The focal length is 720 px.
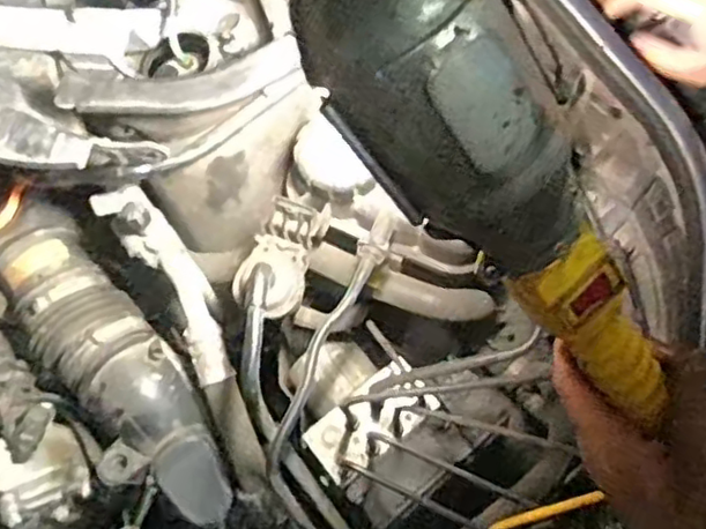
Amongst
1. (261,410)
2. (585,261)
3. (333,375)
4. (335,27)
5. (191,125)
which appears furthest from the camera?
(333,375)

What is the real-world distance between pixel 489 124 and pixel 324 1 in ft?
0.245

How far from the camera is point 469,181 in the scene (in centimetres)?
27.9

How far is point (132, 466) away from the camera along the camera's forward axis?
55.5 cm

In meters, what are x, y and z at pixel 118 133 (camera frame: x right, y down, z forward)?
(-0.180, -0.101, 0.554)

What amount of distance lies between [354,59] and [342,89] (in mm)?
16

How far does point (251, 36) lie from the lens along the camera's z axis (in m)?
0.574

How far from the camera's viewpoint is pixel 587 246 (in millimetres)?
325

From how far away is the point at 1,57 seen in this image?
0.572 meters

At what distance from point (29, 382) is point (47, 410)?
0.030 meters

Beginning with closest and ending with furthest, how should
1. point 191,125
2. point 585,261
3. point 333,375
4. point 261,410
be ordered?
1. point 585,261
2. point 261,410
3. point 191,125
4. point 333,375

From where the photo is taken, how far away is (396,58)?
0.818 ft

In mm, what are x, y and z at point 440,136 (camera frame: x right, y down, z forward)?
(33, -48, 266)

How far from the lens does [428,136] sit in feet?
0.878

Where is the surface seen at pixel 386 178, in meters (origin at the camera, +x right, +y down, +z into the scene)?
(0.014, -0.035, 0.294)

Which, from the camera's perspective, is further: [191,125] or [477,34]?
[191,125]

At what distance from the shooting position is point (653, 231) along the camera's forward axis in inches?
22.06

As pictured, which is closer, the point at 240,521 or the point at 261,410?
the point at 261,410

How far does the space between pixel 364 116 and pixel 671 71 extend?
0.365 metres

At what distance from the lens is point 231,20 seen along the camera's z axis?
1.931 feet

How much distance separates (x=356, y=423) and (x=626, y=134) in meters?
0.316

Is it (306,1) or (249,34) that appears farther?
(249,34)

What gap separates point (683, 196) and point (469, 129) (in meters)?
0.324
